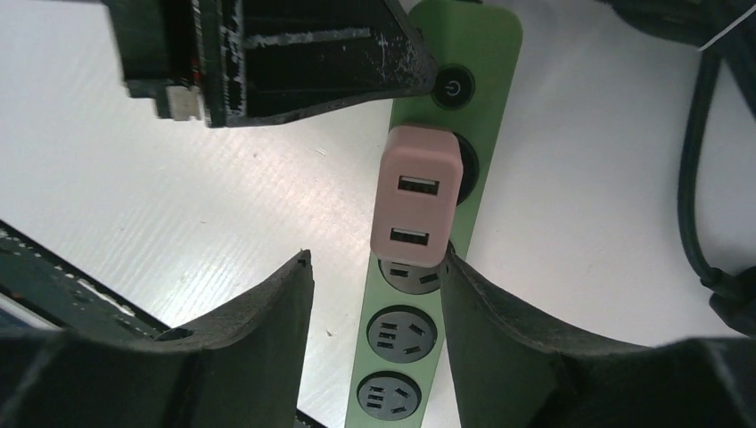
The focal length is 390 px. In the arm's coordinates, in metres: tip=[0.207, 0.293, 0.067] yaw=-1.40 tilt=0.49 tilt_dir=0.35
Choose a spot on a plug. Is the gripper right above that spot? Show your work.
Plug: pixel (421, 160)
Going straight down, the gripper lands at: (387, 202)
Error right in the image ≈ 0.015 m
Error up in the image ≈ 0.043 m
Image right, in the arm's axes = (cos(yaw), sin(yaw)) = (cos(-1.40), sin(-1.40)) = (0.170, -0.985)
Image up, in the arm's axes = (-sin(yaw), cos(yaw)) = (0.985, 0.170)
Move = error right · image right + error up · image up = 0.015 · (0.170, -0.985) + 0.043 · (0.985, 0.170) = (0.045, -0.007) m
Goal = tip + move = (0.207, 0.293) + (0.045, -0.007) = (0.252, 0.286) m
Length of the move = √(0.045² + (-0.007)²) = 0.046 m
Lined up (within 0.02 m)? 0.046 ≥ 0.02, so no
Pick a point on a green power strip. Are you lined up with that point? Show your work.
Green power strip: pixel (471, 31)
Going straight down, the gripper lands at: (387, 202)
Error right in the image ≈ 0.032 m
Error up in the image ≈ 0.081 m
Image right, in the arm's axes = (cos(yaw), sin(yaw)) = (cos(-1.40), sin(-1.40)) = (0.170, -0.985)
Image up, in the arm's axes = (-sin(yaw), cos(yaw)) = (0.985, 0.170)
Move = error right · image right + error up · image up = 0.032 · (0.170, -0.985) + 0.081 · (0.985, 0.170) = (0.085, -0.018) m
Goal = tip + move = (0.207, 0.293) + (0.085, -0.018) = (0.292, 0.275) m
Length of the move = √(0.085² + (-0.018)²) = 0.087 m
Lined up (within 0.02 m)? 0.087 ≥ 0.02, so no
